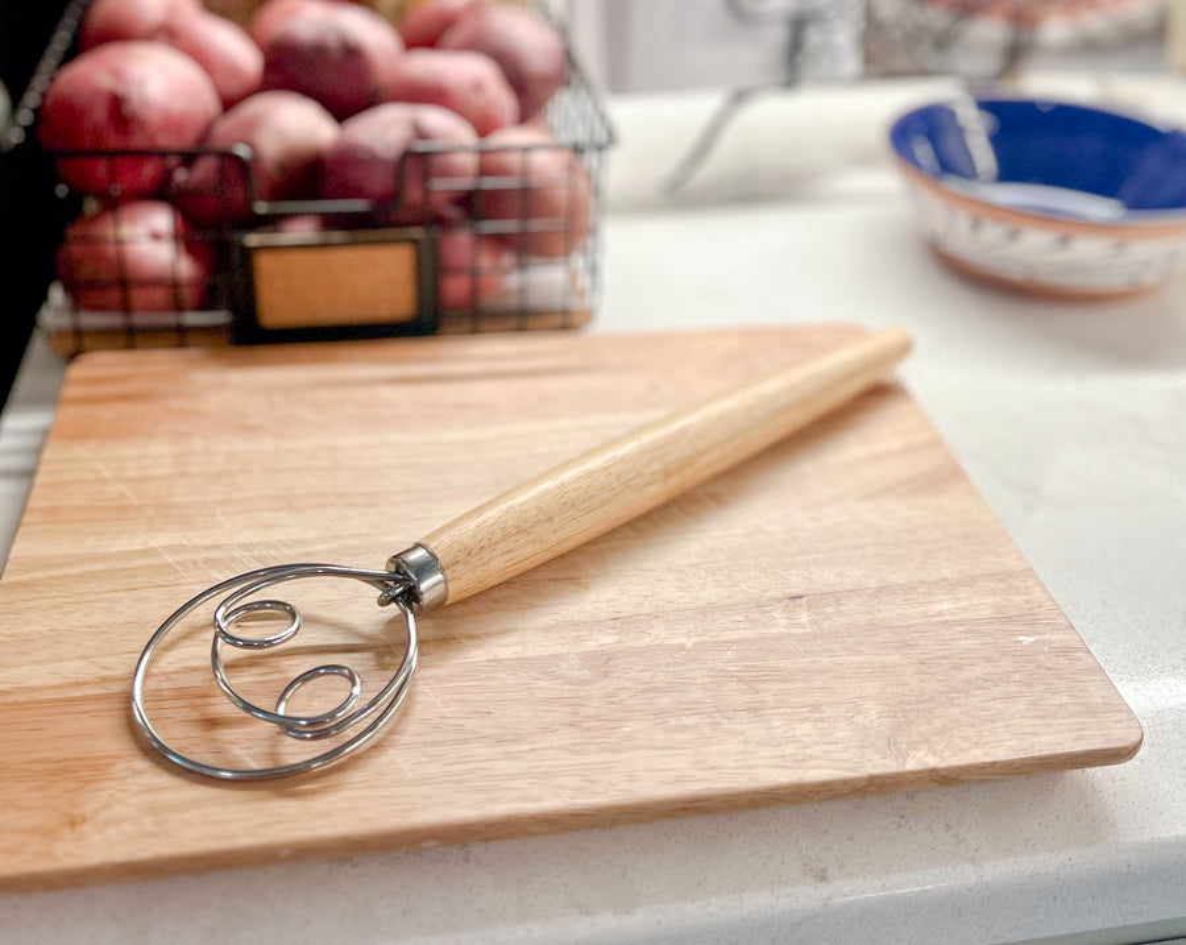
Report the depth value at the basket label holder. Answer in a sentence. The photo places the basket label holder at a depth of 80.8 cm.
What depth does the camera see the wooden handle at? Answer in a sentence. The camera's distance to the wooden handle comes out to 70.9 cm.
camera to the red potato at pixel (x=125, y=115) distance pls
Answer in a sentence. Measured from the camera, the red potato at pixel (x=125, y=115) is 77.8 cm away.
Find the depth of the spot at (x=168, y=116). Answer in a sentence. In camera coordinates, the spot at (x=168, y=116) has a depth of 78.5 cm.
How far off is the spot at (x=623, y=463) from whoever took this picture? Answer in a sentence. The spot at (x=623, y=463) sits 70.3 cm from the camera.
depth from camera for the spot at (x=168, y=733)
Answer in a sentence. Measured from the camera, the spot at (x=168, y=733) is 61.9 cm away.
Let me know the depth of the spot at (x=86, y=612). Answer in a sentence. The camera is separated from the spot at (x=86, y=612) by 65.6 cm.
